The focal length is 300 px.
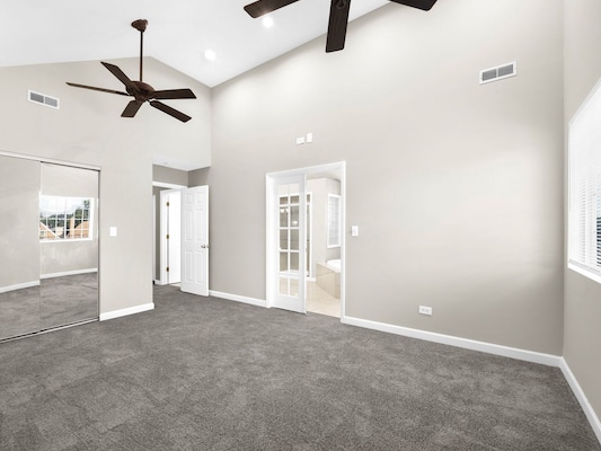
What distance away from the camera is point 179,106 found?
5096 mm

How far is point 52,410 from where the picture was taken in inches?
80.8

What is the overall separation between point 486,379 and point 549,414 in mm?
510

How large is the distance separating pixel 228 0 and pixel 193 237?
3.84 meters

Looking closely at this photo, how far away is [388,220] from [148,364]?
3040mm

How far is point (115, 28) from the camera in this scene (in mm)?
3340

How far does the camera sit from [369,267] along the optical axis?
155 inches

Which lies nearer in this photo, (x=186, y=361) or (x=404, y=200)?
(x=186, y=361)

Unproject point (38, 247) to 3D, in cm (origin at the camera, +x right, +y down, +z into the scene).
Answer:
(-317, 27, 354)

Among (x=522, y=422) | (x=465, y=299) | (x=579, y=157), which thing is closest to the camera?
(x=522, y=422)

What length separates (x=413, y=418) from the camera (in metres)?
2.06

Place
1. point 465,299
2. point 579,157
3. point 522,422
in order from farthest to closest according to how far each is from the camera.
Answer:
point 465,299, point 579,157, point 522,422

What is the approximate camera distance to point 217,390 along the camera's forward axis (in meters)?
2.35

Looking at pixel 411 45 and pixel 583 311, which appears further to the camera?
pixel 411 45

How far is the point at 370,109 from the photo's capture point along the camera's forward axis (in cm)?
393

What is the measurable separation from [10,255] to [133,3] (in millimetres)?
3063

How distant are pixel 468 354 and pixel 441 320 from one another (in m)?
0.41

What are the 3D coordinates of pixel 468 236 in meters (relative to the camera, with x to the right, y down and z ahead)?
(1.78, 0.12, 3.30)

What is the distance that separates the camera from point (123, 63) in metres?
4.30

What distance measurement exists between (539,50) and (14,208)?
5.74 metres

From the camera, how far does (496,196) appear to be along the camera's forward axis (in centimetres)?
316

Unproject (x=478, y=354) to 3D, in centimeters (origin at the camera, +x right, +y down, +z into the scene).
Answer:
(180, 131, 315)

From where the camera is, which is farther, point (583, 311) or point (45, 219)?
point (45, 219)
